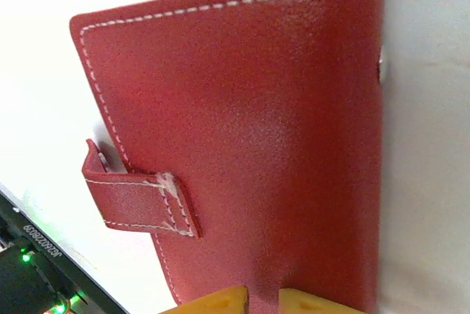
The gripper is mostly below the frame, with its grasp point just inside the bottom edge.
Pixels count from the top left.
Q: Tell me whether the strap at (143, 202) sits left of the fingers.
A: yes
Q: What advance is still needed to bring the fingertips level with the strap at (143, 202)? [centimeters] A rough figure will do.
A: 2
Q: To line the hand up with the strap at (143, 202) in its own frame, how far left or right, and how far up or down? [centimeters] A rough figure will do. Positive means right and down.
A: [-4, -2]
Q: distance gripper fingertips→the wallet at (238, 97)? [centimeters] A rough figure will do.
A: 6
